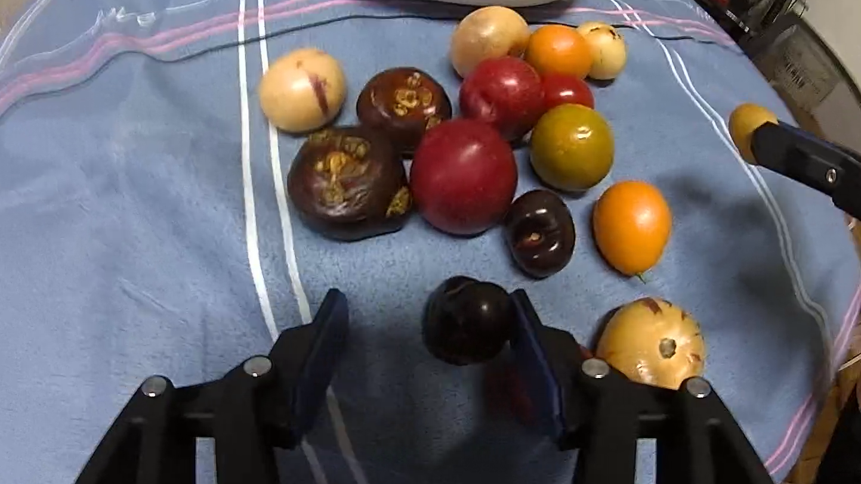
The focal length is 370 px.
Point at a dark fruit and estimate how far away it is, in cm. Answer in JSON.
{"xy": [349, 189], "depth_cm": 12.3}
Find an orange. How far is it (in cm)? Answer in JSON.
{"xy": [630, 214], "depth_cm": 12.8}
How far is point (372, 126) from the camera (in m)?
0.149
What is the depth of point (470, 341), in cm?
10.3
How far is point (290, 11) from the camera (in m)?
0.200
